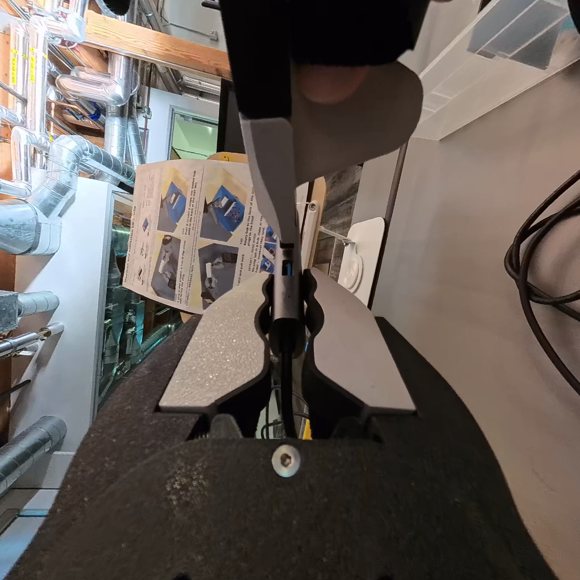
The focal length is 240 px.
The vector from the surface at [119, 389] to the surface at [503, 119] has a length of 370 millimetres.
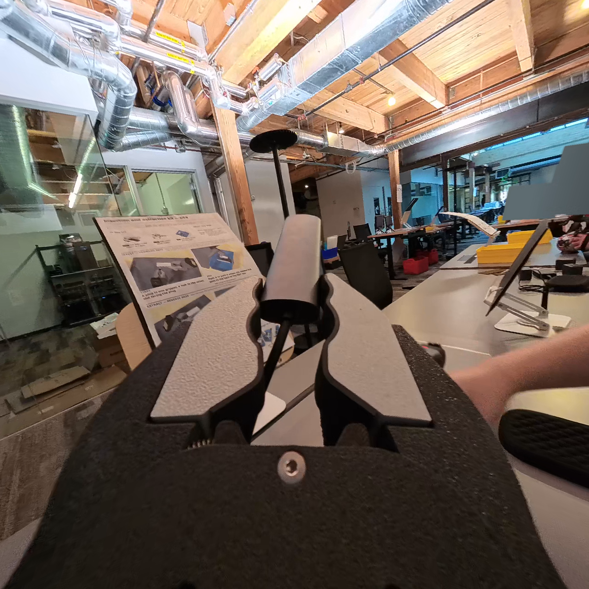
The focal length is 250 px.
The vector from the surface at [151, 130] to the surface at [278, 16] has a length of 1926 millimetres.
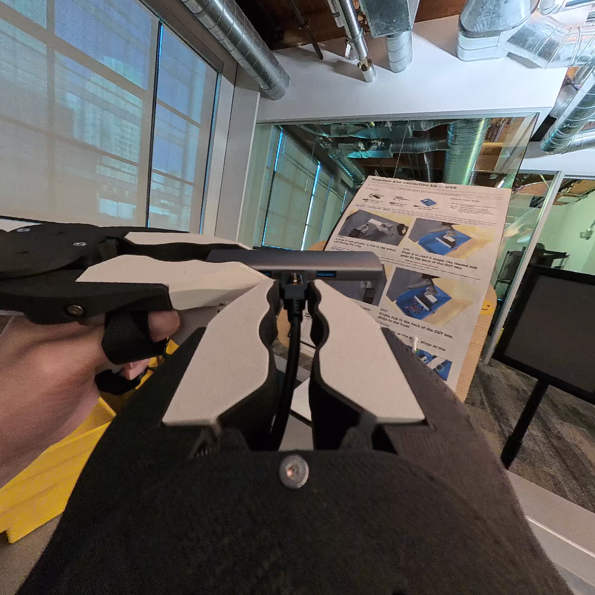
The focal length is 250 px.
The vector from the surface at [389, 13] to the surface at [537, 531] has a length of 2801 millimetres.
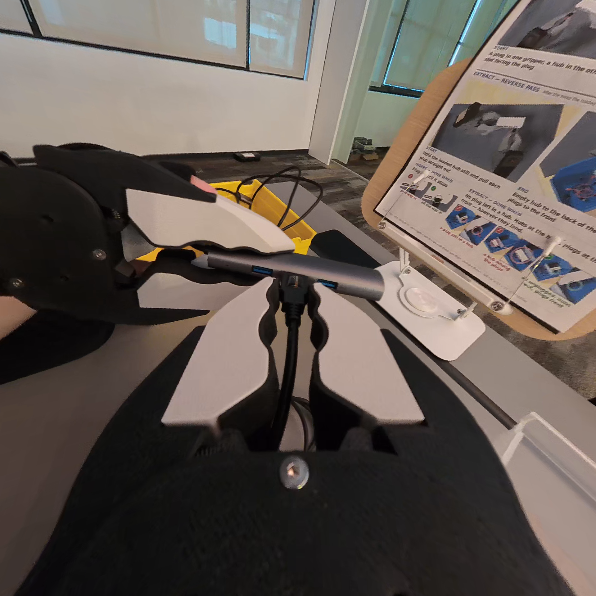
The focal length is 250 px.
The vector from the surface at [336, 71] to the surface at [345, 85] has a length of 190 millimetres.
